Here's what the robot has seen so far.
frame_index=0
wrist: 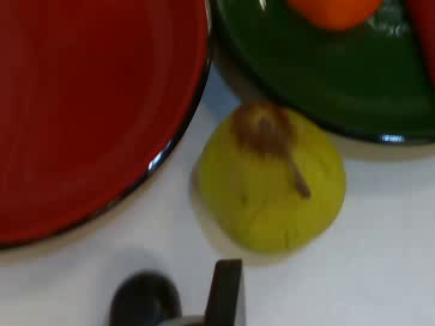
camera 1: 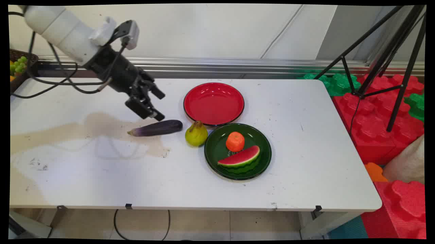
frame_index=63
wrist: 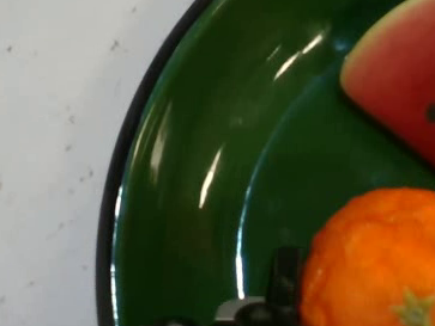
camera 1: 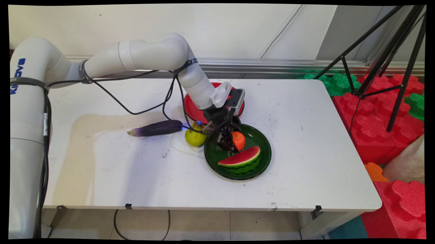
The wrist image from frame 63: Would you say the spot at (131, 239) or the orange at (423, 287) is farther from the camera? the spot at (131, 239)
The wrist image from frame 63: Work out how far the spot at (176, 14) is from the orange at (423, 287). approximately 12.7 centimeters
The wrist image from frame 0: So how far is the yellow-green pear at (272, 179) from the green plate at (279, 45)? approximately 12.3 centimeters
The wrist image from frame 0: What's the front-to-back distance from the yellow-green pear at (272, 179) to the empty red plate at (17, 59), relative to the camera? approximately 9.4 centimeters
